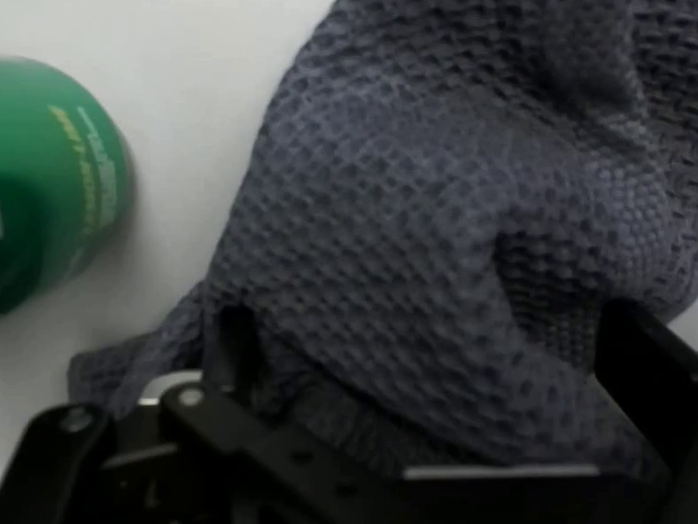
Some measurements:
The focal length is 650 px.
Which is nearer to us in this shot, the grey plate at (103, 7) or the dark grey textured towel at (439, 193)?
dark grey textured towel
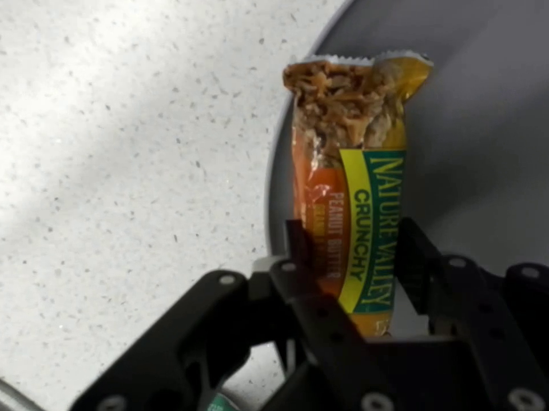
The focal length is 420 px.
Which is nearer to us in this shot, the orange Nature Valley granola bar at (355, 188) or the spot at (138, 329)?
orange Nature Valley granola bar at (355, 188)
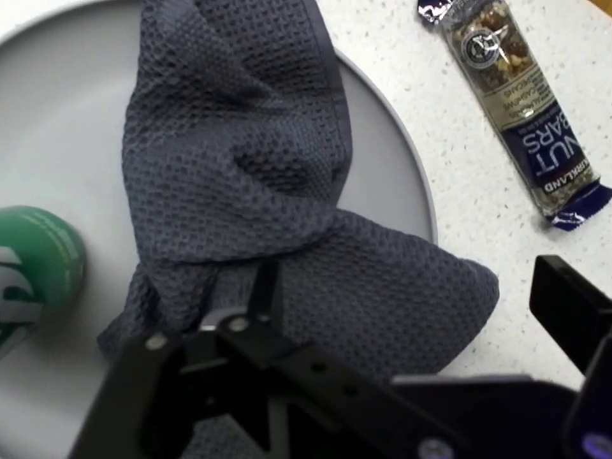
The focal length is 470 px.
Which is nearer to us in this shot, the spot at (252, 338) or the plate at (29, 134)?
spot at (252, 338)
